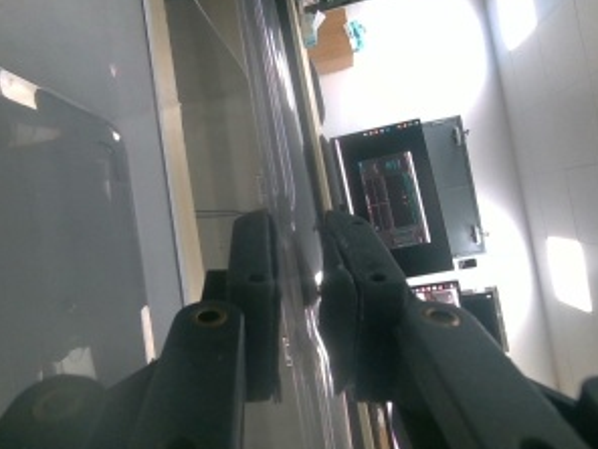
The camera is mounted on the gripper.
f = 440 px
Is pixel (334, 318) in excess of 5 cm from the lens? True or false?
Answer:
True
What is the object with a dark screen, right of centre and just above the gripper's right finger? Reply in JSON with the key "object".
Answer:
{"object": "computer monitor"}
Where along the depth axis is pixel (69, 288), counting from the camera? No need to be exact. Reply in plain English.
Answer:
Depth: 21 cm.
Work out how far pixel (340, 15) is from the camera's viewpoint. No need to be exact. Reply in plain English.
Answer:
About 372 cm from the camera.
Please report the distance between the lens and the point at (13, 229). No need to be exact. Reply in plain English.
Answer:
The point at (13, 229) sits about 18 cm away.
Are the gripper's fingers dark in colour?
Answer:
Yes, they're black.
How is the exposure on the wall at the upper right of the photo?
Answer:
Overexposed, with blown-out white patches
